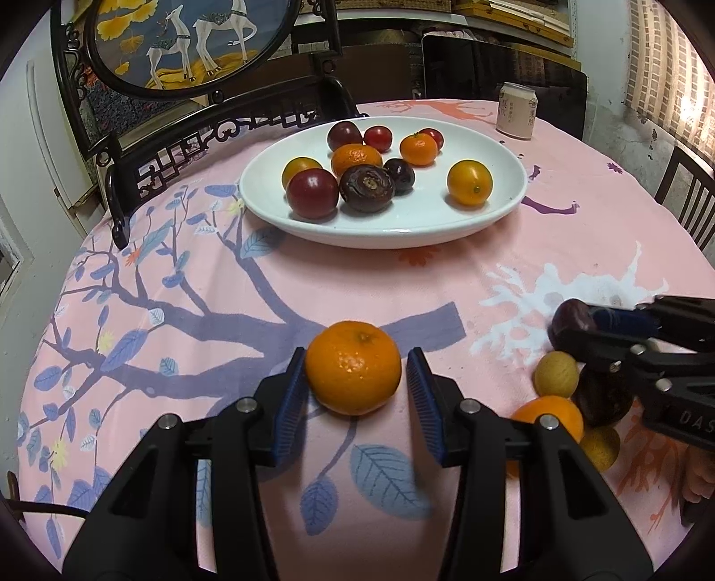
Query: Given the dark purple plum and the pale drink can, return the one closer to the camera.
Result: The dark purple plum
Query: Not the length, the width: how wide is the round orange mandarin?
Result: Roughly 3.9 centimeters
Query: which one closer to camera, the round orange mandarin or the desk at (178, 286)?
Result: The round orange mandarin
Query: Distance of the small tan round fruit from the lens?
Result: Roughly 10.0 centimeters
